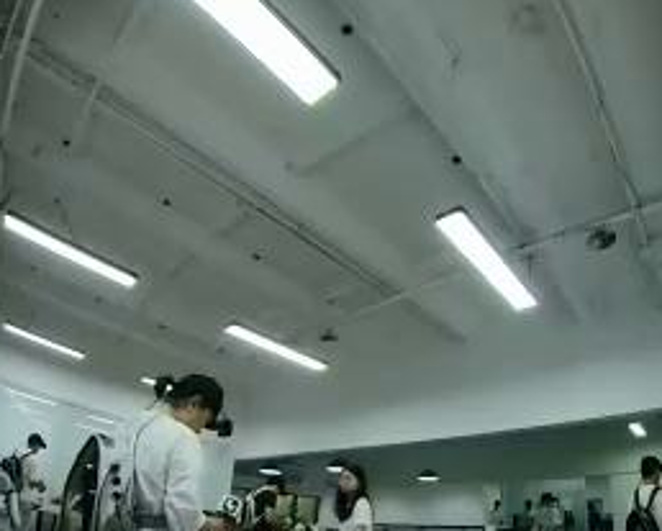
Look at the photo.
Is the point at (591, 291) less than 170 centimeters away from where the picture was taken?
no
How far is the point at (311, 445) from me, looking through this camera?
approx. 570 centimeters
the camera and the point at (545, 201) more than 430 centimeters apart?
no
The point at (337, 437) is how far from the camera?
approx. 534 centimeters
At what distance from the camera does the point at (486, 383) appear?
approx. 390 centimeters
